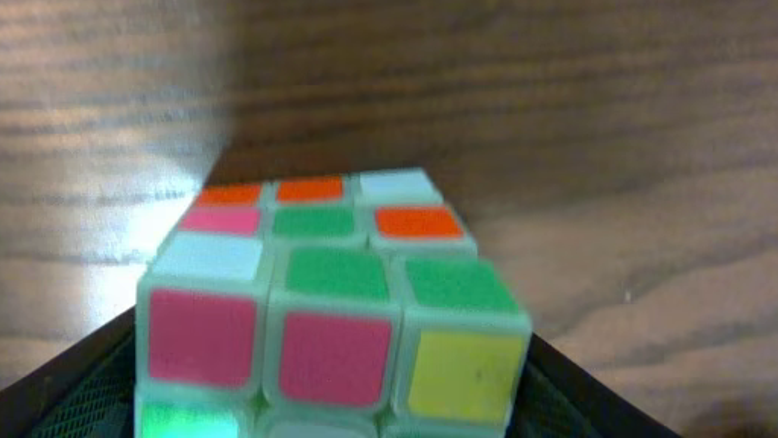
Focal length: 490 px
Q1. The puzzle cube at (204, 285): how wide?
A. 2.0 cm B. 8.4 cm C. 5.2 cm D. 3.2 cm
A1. A

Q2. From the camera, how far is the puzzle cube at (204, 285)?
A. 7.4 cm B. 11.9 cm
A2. A

